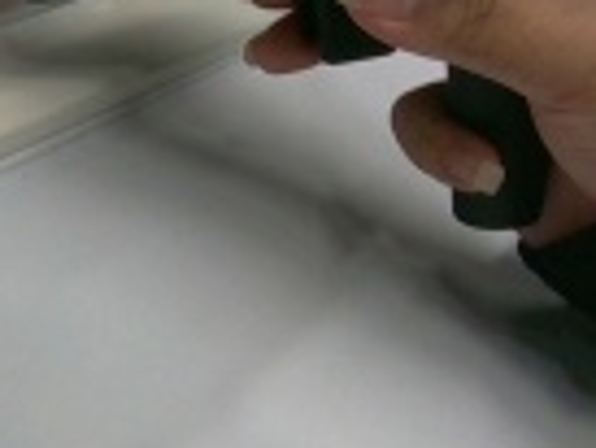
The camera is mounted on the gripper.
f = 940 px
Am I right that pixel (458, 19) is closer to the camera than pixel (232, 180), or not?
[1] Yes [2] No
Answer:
1
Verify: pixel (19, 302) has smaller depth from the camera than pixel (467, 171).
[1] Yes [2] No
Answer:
1
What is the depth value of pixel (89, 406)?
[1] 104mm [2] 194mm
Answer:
2
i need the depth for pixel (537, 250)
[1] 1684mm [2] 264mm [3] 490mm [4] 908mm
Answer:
2
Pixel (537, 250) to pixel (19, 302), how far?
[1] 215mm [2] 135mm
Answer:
2
